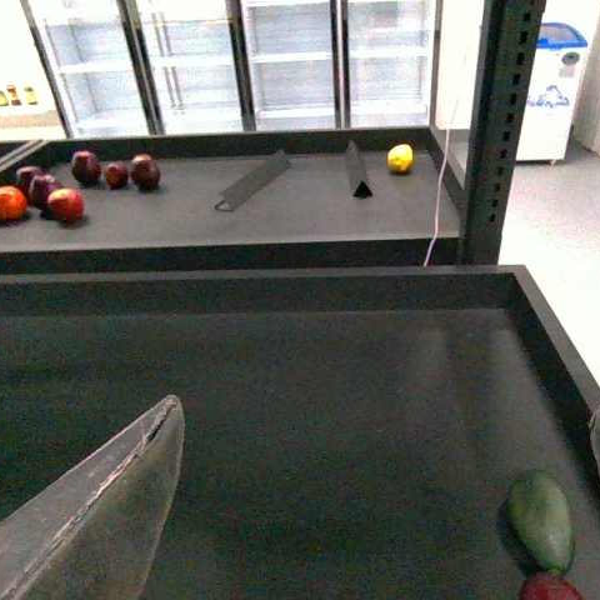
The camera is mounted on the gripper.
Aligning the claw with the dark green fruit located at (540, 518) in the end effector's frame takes 17.2 centimeters to the right and 33.1 centimeters down.
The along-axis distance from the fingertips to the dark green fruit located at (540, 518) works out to 22.4 centimeters.
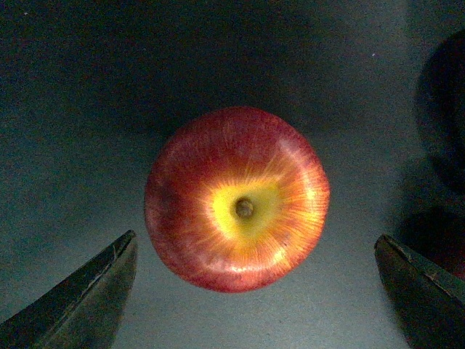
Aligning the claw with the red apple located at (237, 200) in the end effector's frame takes 0.6 centimeters to the left and 1.3 centimeters up.
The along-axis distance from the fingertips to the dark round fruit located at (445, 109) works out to 8.4 centimeters.
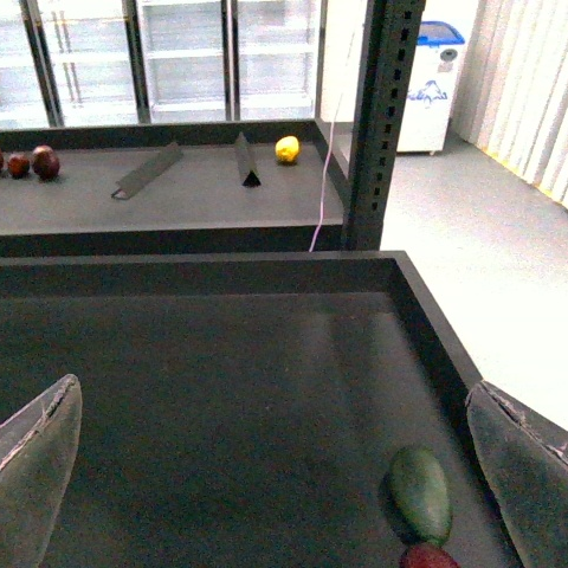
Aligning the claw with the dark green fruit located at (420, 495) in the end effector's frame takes 17.2 centimeters to the right and 33.3 centimeters down.
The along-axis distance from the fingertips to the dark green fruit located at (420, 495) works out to 22.0 centimeters.
